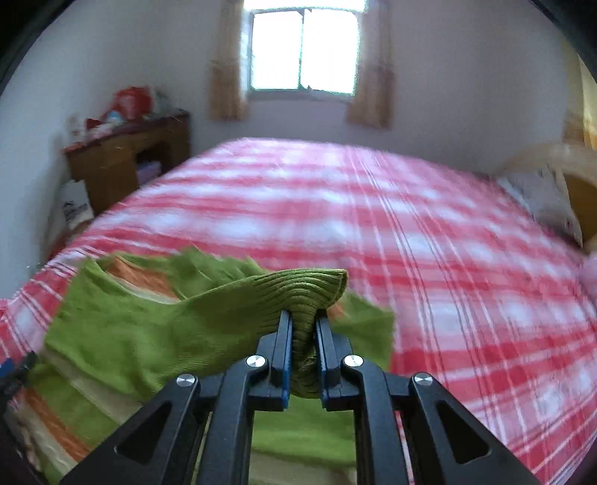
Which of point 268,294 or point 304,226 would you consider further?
point 304,226

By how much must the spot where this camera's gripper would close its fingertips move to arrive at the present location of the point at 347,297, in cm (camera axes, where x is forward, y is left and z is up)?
(12.6, -5.2, -1.1)

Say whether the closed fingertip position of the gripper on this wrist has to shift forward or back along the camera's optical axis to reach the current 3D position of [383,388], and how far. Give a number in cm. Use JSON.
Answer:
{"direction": "back", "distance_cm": 7.0}

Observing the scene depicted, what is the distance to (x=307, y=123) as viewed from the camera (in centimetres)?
177.9

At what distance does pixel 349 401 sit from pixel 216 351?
11.2cm

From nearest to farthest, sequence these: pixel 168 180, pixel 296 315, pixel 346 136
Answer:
pixel 296 315
pixel 168 180
pixel 346 136

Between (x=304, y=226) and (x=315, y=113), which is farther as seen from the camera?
(x=315, y=113)

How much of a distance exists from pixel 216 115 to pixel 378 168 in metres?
1.698

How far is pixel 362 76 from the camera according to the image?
55.22 inches

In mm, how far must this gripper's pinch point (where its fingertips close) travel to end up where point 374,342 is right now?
103

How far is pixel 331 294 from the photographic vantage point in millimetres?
119

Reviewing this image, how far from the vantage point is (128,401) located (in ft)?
0.420

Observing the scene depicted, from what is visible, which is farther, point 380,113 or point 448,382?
point 380,113

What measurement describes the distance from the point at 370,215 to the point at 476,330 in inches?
11.91

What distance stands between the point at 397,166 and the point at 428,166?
286 millimetres

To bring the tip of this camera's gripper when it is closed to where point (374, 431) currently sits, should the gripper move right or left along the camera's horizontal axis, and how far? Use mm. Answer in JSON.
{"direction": "right", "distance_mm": 17}

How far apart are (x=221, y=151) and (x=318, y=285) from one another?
3.344 feet

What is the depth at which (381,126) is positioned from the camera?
1.599 meters

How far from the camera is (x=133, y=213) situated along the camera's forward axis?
1.357 feet

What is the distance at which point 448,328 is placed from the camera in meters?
0.229

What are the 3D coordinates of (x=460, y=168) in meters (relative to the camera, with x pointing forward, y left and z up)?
(1.687, -1.536, 0.835)

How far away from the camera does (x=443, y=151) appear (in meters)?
1.648

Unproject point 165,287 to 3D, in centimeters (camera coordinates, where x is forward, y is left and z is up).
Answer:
(25.8, 17.4, -4.1)

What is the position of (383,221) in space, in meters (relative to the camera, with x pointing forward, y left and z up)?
(0.432, -0.163, 0.067)

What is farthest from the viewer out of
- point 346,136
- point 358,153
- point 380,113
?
point 346,136

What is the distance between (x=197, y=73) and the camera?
1523 mm

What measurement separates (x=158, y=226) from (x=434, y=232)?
54.6cm
